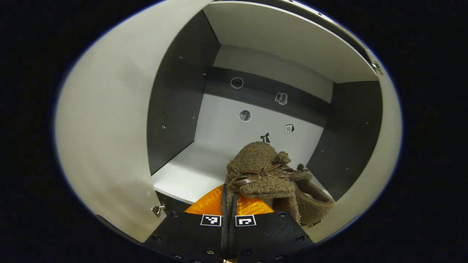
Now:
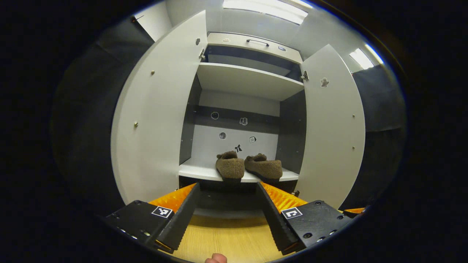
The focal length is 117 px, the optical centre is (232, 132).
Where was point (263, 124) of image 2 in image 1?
[307, 109]
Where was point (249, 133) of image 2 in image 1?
[286, 117]
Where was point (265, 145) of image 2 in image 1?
[304, 140]
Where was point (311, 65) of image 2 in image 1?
out of view
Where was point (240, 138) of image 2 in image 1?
[271, 124]
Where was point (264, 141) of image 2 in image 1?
[303, 134]
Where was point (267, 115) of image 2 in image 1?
[316, 97]
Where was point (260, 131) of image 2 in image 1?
[302, 118]
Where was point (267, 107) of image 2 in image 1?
[317, 85]
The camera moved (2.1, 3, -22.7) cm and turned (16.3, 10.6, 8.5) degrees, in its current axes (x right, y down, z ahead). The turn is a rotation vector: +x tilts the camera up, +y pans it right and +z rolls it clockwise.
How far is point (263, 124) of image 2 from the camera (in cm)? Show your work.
In image 1: (307, 109)
Lens distortion: too large to triangulate
Depth by eye ≈ 64.8 cm
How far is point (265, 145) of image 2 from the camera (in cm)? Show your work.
In image 1: (304, 140)
Lens distortion: too large to triangulate
Depth by eye ≈ 65.4 cm
